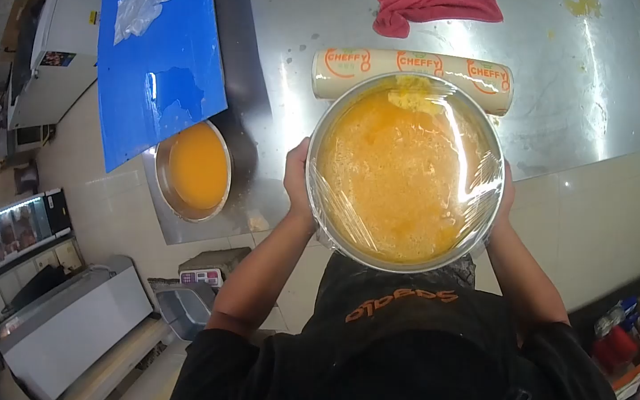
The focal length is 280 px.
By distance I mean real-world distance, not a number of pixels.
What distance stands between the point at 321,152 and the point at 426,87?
14.7 cm

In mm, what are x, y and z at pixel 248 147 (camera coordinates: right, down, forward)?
(-148, -104, 539)

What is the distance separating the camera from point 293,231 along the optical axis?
1.142ft

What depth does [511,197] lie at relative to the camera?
0.281 m

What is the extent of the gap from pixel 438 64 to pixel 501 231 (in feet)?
0.840

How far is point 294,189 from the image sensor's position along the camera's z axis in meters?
0.314

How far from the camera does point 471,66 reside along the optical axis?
330 mm

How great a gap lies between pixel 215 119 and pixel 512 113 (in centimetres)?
60.6

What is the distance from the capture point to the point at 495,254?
0.310 meters

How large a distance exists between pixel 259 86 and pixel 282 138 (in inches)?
4.66

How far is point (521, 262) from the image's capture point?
27.8cm

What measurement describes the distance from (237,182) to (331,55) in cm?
32.3

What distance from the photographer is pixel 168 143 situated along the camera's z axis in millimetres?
538

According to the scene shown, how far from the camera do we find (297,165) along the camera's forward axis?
310 mm

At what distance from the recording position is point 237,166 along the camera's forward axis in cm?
55.7

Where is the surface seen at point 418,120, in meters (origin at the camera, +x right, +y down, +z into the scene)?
(0.118, -0.097, 0.308)

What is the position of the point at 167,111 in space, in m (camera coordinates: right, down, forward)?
(-0.307, -0.165, 0.459)

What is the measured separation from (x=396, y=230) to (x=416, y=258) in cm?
4.4
